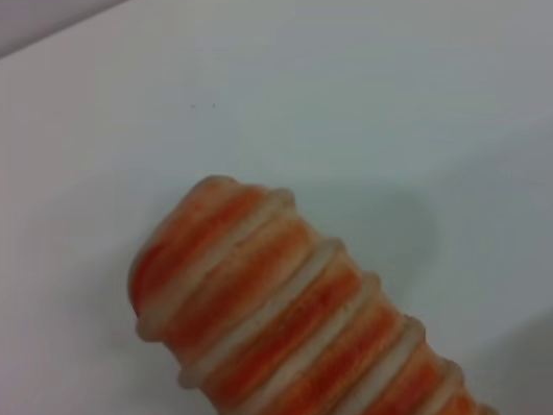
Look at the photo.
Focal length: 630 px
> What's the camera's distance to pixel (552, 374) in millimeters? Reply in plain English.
Somewhere near 211mm.
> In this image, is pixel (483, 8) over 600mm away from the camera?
no
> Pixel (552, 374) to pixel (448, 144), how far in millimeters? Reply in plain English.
91mm or so.
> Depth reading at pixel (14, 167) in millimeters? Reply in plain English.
The depth is 256mm.
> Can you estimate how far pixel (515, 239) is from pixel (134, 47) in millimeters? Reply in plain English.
About 173mm apart.
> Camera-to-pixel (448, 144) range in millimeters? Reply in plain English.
It's roughly 246mm from the lens.
